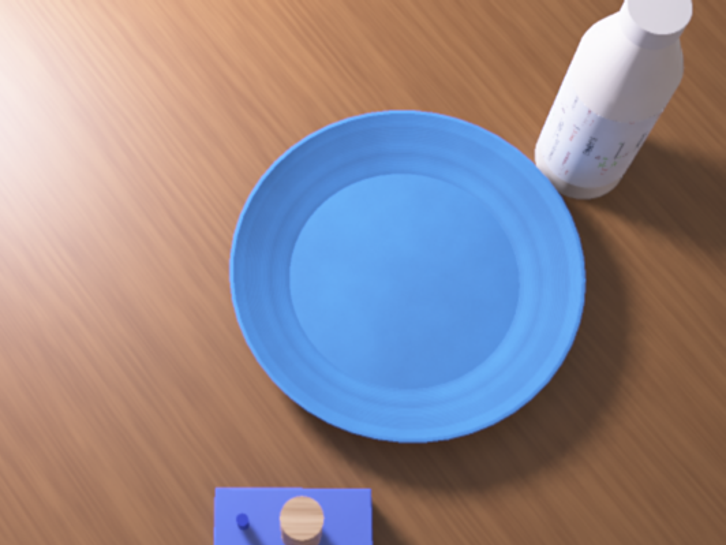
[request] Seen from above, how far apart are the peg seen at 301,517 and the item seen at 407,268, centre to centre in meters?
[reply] 0.156
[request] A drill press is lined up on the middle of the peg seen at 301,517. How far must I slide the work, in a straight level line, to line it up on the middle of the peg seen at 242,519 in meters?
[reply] 0.030
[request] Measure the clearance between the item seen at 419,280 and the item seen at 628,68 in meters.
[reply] 0.008
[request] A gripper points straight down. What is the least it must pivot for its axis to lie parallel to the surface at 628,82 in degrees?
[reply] 24
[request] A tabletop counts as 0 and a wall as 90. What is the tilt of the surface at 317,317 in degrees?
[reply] 0
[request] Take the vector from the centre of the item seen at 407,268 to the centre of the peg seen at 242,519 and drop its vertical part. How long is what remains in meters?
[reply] 0.165
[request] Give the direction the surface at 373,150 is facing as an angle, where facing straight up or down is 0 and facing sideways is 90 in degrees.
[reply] 25
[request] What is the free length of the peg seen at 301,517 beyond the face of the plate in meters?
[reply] 0.050
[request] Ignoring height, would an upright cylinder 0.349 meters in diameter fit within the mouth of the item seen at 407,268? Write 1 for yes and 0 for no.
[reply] 0
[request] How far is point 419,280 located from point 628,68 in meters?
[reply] 0.162
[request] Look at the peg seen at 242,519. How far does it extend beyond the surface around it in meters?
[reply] 0.015
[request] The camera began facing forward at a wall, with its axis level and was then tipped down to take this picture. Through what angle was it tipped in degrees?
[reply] 68
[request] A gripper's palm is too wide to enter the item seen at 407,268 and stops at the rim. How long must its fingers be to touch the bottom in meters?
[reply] 0.015
